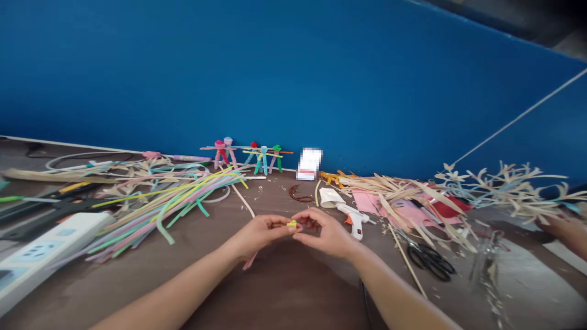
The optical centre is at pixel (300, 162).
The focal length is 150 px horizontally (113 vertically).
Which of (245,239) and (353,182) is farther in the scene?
(353,182)

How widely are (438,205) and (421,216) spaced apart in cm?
12.7

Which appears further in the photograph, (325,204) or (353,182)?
(353,182)

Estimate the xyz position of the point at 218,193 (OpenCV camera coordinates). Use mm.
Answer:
(-230, 115, 415)

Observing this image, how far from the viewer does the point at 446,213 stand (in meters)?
0.529

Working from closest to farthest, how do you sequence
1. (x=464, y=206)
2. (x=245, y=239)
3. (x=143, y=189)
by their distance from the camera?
(x=245, y=239) < (x=143, y=189) < (x=464, y=206)

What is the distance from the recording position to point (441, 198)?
1.663ft

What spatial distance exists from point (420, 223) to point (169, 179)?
29.65 inches

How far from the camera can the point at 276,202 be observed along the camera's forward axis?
1.406ft

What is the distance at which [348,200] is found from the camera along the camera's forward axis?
49.3cm

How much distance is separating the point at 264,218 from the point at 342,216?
0.834ft

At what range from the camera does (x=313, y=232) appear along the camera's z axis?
30.0 centimetres

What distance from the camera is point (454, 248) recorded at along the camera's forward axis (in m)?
0.408

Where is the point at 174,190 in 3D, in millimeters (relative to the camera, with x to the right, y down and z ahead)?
(-298, 86, 352)

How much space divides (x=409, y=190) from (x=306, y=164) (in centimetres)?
41.9

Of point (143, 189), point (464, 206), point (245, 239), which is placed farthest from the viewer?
point (464, 206)

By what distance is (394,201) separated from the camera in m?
0.515

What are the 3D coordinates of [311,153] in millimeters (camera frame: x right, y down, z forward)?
(37, -44, 507)

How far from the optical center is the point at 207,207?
37.3 cm

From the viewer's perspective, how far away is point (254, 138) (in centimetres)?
150.8

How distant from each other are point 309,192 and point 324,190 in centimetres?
5.2

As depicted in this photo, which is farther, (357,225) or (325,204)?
(325,204)

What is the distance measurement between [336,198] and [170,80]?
2009 millimetres
